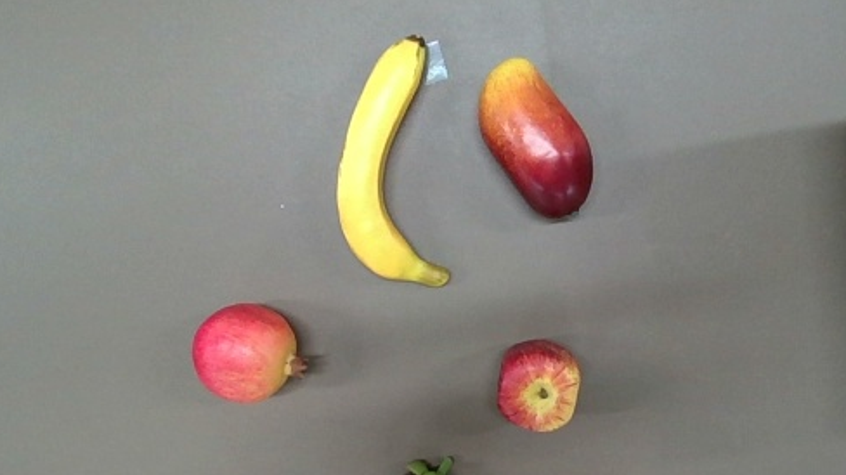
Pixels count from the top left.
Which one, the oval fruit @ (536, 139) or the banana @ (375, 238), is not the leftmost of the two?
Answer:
the oval fruit
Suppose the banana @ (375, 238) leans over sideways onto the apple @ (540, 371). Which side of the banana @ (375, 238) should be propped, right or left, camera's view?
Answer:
right
